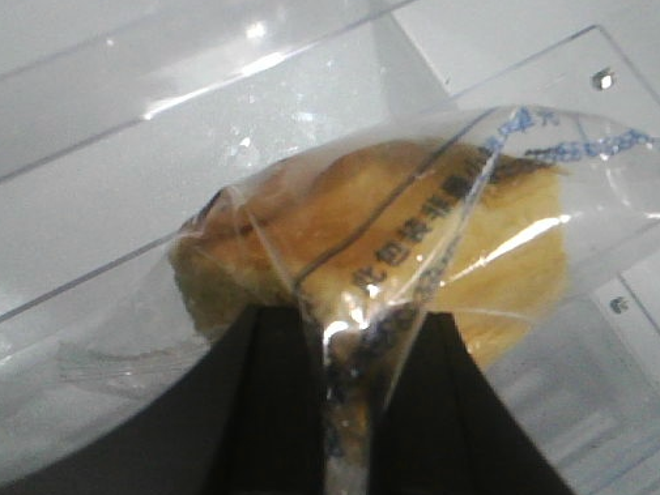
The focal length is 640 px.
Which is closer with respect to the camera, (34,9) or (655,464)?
(655,464)

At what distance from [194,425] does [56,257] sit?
0.977 ft

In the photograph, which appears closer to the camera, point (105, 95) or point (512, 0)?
point (105, 95)

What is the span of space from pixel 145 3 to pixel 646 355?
36.1 centimetres

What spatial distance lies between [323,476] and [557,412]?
27.9 cm

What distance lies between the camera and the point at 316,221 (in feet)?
0.387

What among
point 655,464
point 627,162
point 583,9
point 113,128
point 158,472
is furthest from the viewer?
point 583,9

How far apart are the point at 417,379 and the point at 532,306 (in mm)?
62

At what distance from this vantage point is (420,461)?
3.11 inches

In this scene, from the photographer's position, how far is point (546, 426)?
0.326 m

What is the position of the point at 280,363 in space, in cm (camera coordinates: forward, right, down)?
(9.9, -0.8, 1.8)

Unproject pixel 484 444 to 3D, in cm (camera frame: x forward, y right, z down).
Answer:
(8.2, 1.9, 2.5)

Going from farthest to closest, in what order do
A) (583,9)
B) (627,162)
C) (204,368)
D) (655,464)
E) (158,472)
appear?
(583,9)
(655,464)
(627,162)
(204,368)
(158,472)

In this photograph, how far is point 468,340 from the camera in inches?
5.58

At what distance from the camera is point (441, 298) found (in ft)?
0.434

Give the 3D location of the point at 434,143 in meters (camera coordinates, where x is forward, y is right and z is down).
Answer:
(0.137, 0.023, -0.023)

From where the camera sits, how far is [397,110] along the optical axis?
1.268ft

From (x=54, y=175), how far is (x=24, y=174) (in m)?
0.016

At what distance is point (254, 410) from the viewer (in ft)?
0.292

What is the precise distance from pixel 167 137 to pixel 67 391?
0.481ft

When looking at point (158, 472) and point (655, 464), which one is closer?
point (158, 472)

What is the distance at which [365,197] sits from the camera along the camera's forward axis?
0.121 m

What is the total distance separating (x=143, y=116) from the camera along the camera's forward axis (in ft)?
1.242
